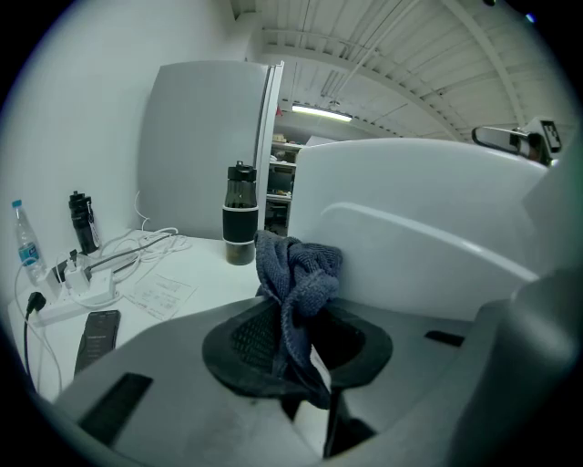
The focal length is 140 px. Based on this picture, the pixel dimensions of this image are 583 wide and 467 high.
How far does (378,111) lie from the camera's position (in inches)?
83.45

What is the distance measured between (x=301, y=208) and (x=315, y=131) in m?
3.835

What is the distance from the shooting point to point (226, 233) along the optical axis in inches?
12.99

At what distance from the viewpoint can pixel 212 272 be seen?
1.016ft

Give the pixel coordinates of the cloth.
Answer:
[297,273]

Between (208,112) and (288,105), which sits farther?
(288,105)

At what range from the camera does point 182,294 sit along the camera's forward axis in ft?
0.727

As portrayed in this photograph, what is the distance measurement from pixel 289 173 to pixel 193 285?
3.249 metres

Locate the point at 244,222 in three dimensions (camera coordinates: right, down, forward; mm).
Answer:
(-115, -14, 323)

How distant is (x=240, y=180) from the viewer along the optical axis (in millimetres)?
295

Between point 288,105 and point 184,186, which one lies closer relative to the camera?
point 184,186

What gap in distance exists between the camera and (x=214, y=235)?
0.525m

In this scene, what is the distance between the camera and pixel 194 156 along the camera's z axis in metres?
0.417

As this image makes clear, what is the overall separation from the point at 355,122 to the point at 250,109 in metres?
3.563

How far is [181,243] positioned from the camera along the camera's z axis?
40.4 centimetres

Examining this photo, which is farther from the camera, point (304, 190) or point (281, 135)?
point (281, 135)

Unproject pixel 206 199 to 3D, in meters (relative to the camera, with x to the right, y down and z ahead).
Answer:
(-0.333, -0.111, 0.479)

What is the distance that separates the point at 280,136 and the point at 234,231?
3.004 metres
